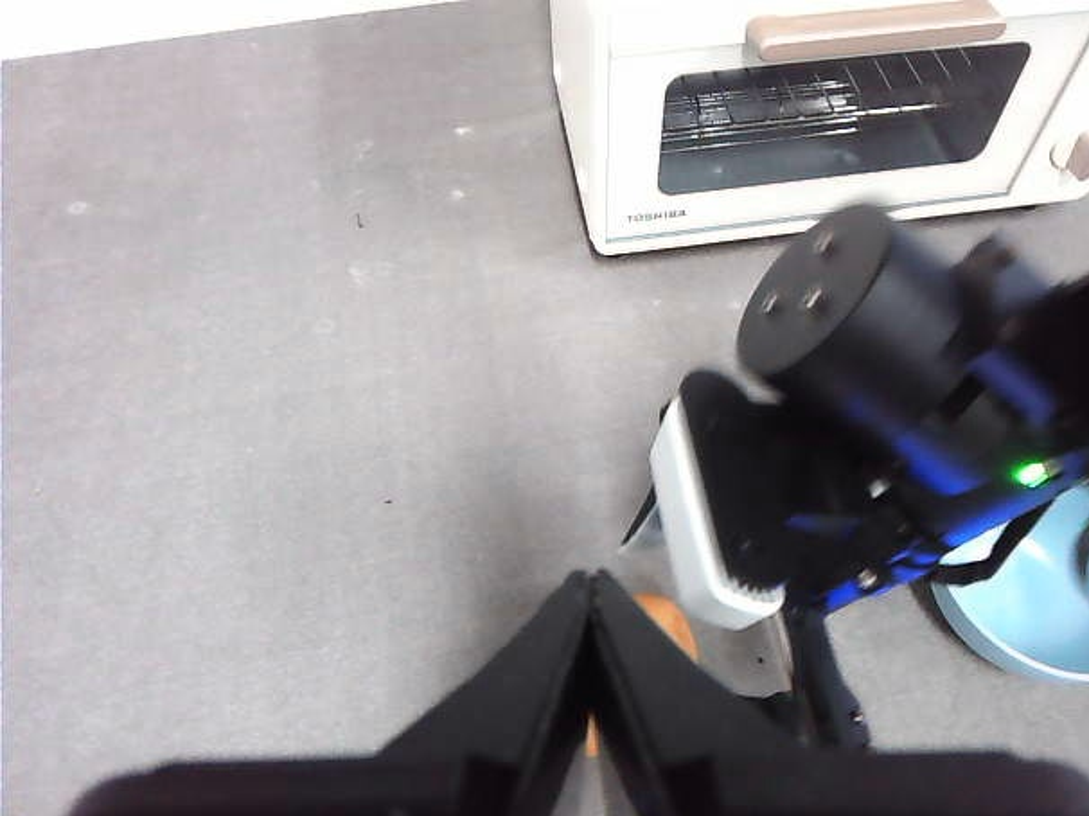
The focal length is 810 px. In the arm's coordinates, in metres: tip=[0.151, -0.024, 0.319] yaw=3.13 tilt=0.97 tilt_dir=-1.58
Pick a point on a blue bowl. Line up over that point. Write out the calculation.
Blue bowl: at (1079, 610)
Going straight down, the gripper lands: below the image
Gap right in the image: about 0.259 m
Gap up in the image: about 0.127 m
Image right, in the arm's axes = (cos(yaw), sin(yaw)) = (cos(3.13), sin(3.13)) = (-1.000, 0.012)
Image up, in the arm's axes = (-sin(yaw), cos(yaw)) = (-0.012, -1.000)
Move = gap right * image right + gap up * image up = 0.259 * (-1.000, 0.012) + 0.127 * (-0.012, -1.000) = (-0.261, -0.124) m
New position = tip + move = (0.151, -0.024) + (-0.261, -0.124) = (-0.110, -0.148) m
Distance to move = sqrt((-0.261)^2 + (-0.124)^2) = 0.289 m
Lined up before moving (within 0.02 m)? 0.289 >= 0.02, so no
